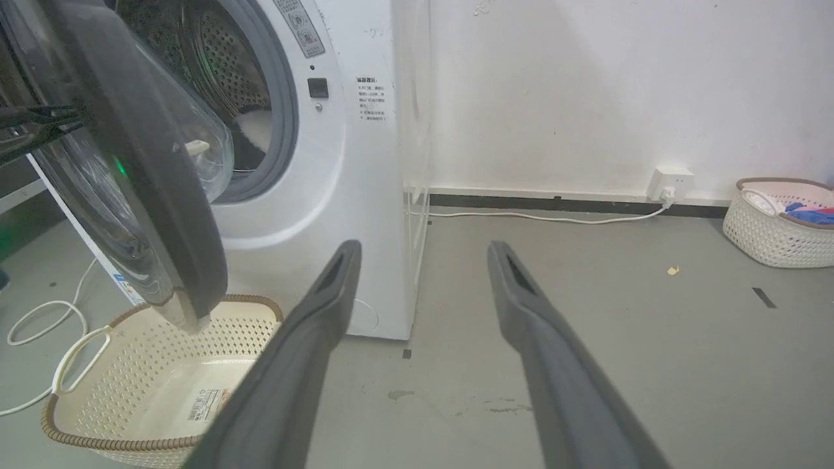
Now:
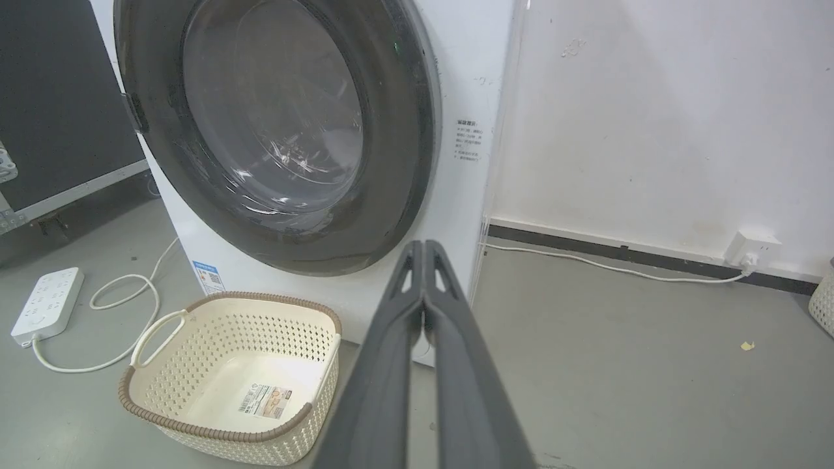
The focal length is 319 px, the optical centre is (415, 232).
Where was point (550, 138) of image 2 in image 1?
[475, 99]
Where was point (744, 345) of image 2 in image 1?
[670, 270]
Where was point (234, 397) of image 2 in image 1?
[181, 407]
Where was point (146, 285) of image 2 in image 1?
[69, 310]
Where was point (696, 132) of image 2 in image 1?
[607, 79]
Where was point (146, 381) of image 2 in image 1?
[75, 407]
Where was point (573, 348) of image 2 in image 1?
hidden
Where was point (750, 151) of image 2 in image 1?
[657, 91]
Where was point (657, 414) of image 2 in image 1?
[599, 344]
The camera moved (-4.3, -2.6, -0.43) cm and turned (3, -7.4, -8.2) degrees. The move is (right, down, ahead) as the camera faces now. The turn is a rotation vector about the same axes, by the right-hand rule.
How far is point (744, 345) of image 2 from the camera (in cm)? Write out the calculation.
In image 1: (670, 270)
Lens distortion: too large to triangulate
Estimated depth ≈ 68.6 cm
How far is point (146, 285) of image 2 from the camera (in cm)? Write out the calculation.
In image 1: (69, 310)
Lens distortion: too large to triangulate
Estimated depth ≈ 81.9 cm
